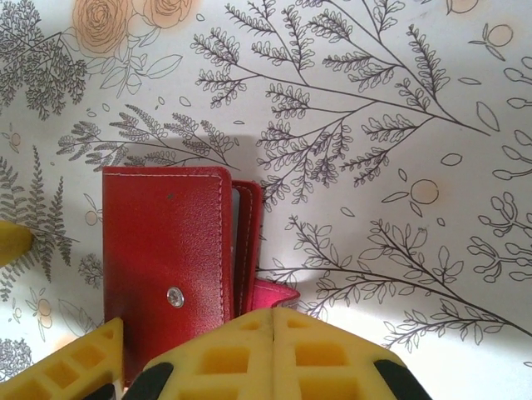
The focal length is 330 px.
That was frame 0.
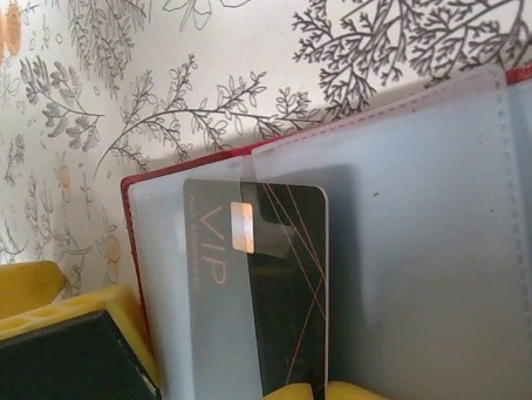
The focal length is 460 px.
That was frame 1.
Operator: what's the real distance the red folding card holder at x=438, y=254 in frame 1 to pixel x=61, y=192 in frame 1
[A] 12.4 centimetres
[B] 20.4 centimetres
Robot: B
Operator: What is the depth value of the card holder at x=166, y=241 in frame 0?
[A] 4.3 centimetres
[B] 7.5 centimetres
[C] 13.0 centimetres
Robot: C
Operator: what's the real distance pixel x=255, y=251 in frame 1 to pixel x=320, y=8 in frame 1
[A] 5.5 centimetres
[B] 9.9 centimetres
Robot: A
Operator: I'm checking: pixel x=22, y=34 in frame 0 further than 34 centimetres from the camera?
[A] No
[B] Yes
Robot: A
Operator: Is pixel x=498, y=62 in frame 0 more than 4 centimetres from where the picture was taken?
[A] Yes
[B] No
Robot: A
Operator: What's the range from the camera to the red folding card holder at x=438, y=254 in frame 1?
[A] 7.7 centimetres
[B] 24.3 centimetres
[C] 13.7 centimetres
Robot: A
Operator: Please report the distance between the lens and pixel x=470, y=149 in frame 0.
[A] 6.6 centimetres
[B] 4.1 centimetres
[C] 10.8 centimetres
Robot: C
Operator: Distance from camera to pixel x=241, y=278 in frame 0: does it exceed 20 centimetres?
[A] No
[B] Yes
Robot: A
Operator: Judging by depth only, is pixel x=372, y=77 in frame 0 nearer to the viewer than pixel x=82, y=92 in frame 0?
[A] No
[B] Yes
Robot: B
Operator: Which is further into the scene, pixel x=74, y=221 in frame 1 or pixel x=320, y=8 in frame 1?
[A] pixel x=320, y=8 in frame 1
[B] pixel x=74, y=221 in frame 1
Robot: B
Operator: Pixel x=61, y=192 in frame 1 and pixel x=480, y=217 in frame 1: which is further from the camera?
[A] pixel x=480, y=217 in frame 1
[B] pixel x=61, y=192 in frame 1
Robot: B
